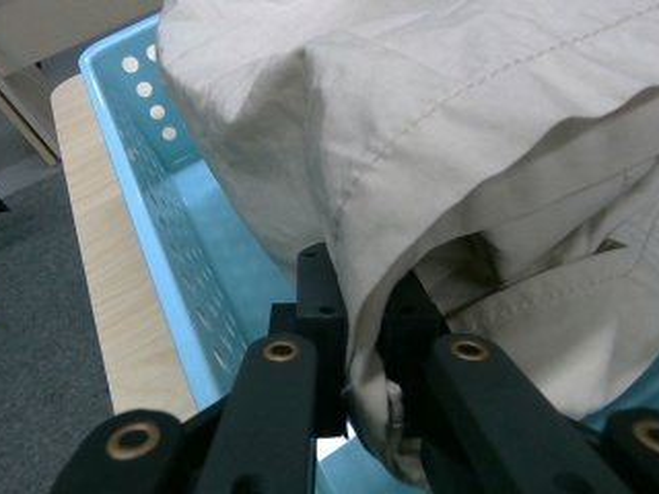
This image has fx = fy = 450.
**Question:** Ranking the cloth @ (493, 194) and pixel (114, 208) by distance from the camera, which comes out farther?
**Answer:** It would be pixel (114, 208).

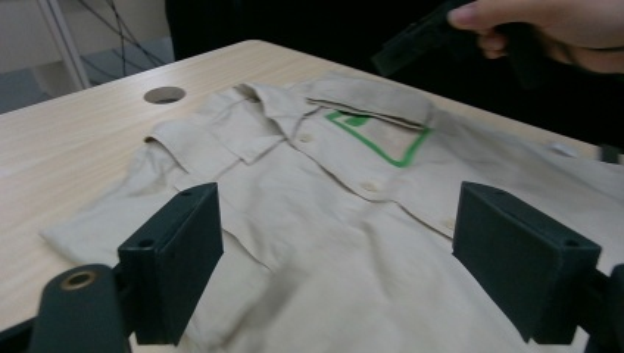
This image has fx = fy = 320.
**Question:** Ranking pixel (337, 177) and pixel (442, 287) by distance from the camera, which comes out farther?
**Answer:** It would be pixel (337, 177).

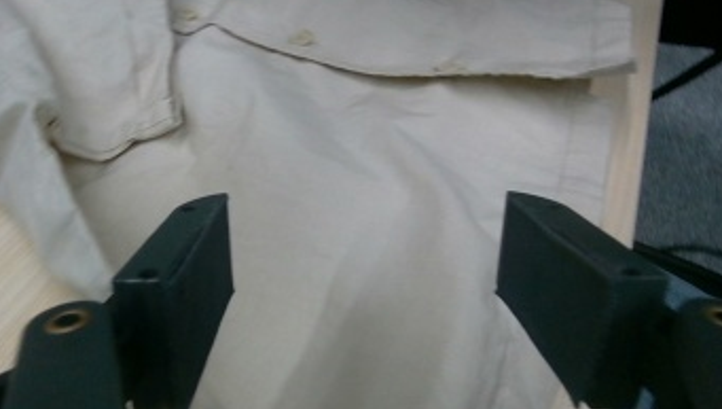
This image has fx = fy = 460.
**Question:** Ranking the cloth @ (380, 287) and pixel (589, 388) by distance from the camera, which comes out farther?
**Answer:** It would be the cloth @ (380, 287).

